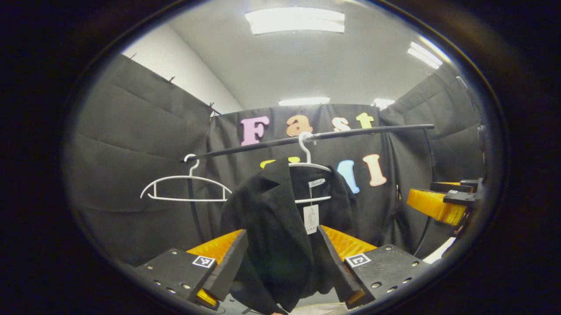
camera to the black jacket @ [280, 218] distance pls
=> Looking through the camera, the black jacket @ [280, 218] is about 23.7 centimeters away.
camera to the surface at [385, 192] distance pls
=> Looking through the camera, the surface at [385, 192] is about 100.5 centimeters away.
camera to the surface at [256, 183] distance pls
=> Looking through the camera, the surface at [256, 183] is about 29.2 centimeters away.
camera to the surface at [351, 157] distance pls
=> Looking through the camera, the surface at [351, 157] is about 119.6 centimeters away.
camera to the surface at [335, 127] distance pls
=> Looking through the camera, the surface at [335, 127] is about 137.4 centimeters away.
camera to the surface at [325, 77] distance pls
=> Looking through the camera, the surface at [325, 77] is about 217.4 centimeters away.
